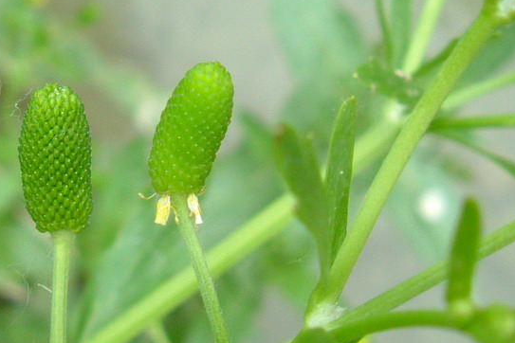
1. How long does the elongated green fruit cone seen at (192, 134) measure from end to end?
Roughly 0.010m at its longest.
2. How wide is the elongated green fruit cone seen at (192, 134), for grasping purposes?
Roughly 0.004m.
3. The elongated green fruit cone seen at (192, 134) is how far from the camera?
0.074m, roughly.
